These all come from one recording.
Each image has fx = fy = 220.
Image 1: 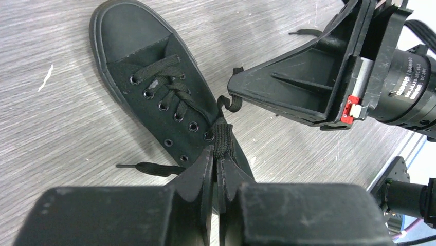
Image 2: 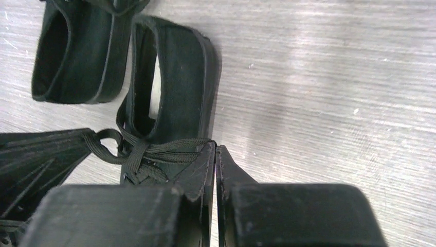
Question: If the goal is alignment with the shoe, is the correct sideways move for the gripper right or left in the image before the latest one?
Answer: left

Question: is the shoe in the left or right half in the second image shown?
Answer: left

